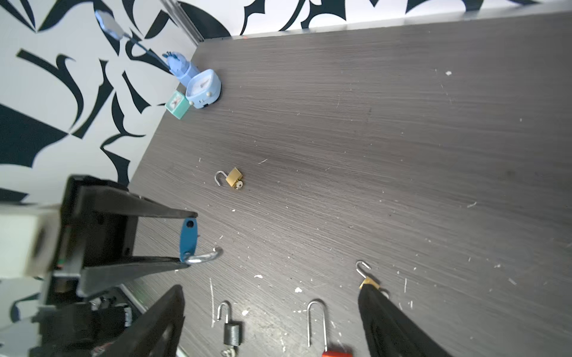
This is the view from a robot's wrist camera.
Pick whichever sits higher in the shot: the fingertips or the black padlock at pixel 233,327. In the shot, the fingertips appear higher than the black padlock at pixel 233,327.
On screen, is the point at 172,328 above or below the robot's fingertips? The point at 172,328 appears below the robot's fingertips in the picture.
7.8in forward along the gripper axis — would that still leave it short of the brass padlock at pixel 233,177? Yes
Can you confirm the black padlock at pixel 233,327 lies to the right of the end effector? No
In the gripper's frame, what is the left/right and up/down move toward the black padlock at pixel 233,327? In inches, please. The gripper should go 3in left and 11in down.
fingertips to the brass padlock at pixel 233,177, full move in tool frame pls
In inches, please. Go 3in left, 4in down and 13in forward.
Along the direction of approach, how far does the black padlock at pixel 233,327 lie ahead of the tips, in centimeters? Around 14cm to go.
